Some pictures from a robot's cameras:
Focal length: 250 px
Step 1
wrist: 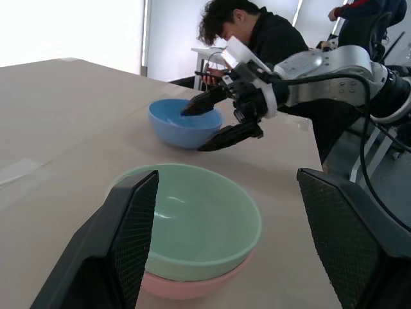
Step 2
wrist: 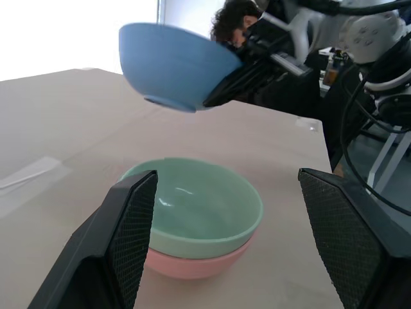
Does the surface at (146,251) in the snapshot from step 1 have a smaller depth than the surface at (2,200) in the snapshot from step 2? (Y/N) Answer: Y
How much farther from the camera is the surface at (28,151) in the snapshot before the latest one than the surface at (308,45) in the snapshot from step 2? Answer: 4.5 inches
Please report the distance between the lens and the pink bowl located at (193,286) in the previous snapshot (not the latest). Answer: roughly 7.2 inches
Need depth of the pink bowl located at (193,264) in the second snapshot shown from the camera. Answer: roughly 7.7 inches
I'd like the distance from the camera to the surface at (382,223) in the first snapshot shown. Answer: roughly 2.4 inches
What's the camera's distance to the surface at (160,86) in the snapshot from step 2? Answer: roughly 9.4 inches
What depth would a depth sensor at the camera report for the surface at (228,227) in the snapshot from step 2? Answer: roughly 10.8 inches
